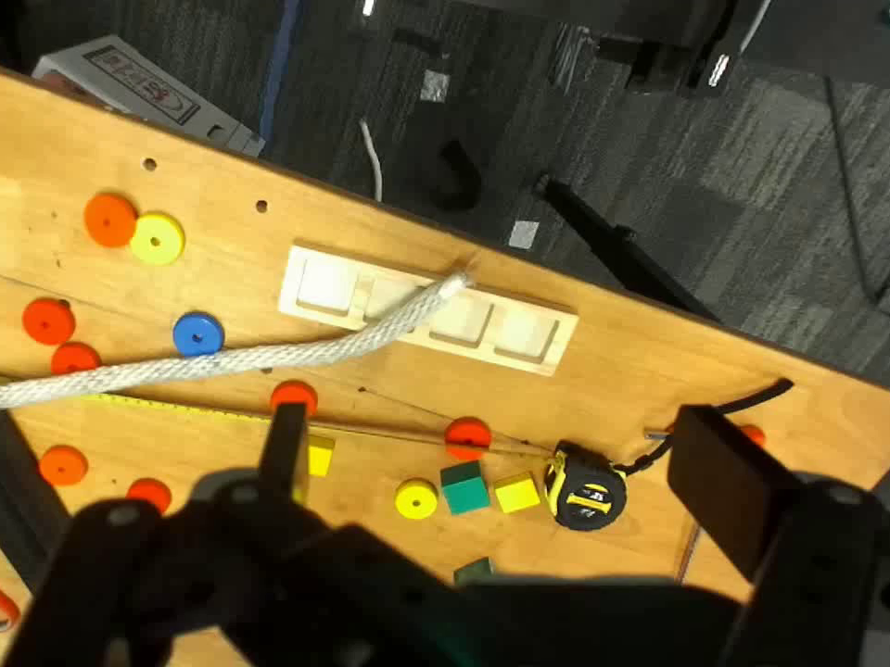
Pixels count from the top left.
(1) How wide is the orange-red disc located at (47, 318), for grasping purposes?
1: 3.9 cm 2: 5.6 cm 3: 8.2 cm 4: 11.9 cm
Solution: 1
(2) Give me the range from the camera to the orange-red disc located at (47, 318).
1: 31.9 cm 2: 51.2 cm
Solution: 2
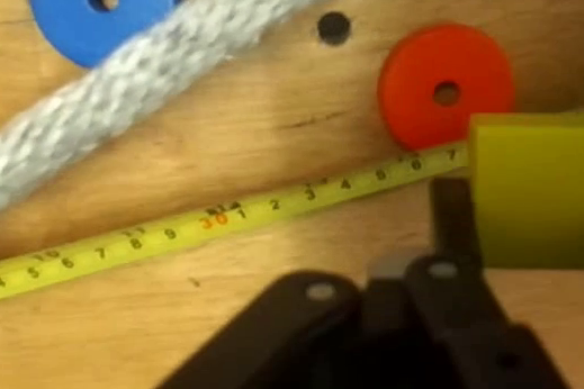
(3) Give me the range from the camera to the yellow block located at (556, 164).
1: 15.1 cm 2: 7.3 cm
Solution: 1
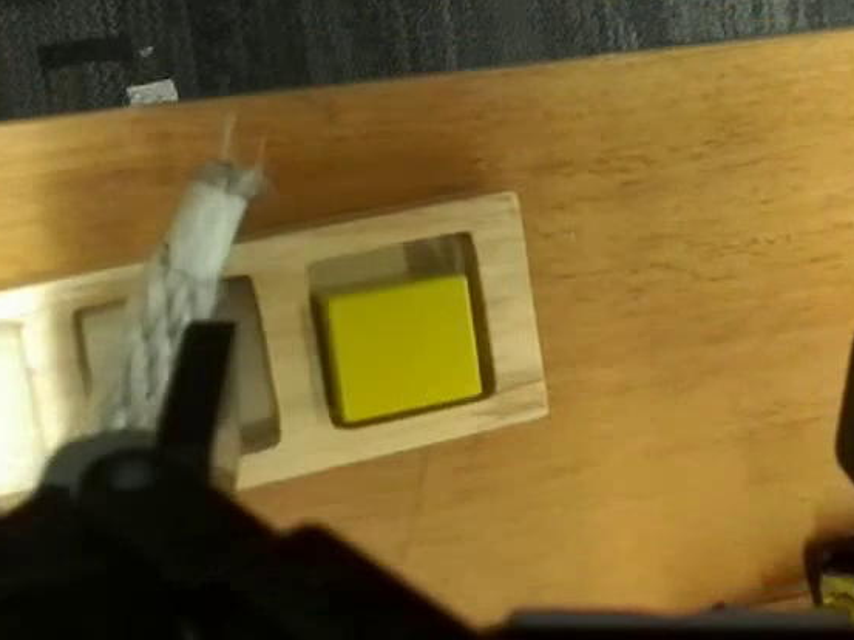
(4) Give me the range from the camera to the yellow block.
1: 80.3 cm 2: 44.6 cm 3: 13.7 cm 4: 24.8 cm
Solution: 4
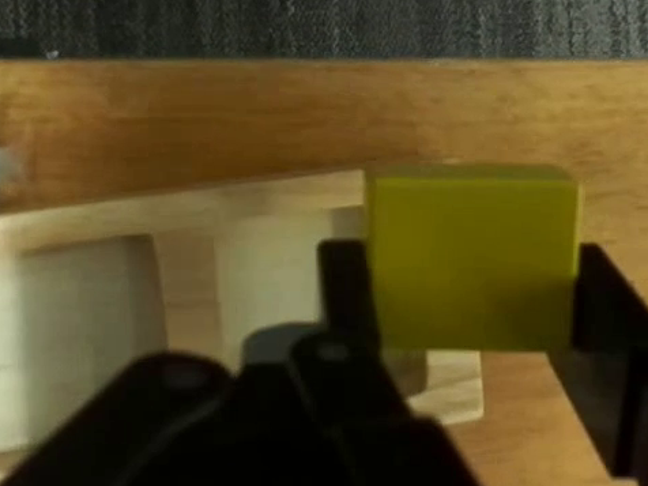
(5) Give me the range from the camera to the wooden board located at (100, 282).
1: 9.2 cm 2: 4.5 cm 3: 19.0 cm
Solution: 3
